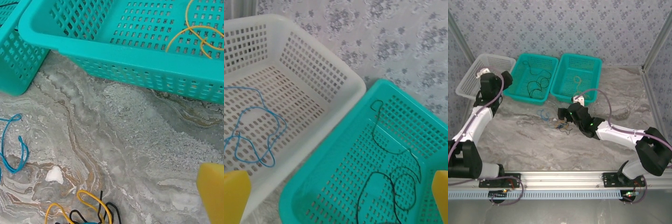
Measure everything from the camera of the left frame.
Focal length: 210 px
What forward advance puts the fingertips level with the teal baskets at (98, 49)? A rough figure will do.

4 inches

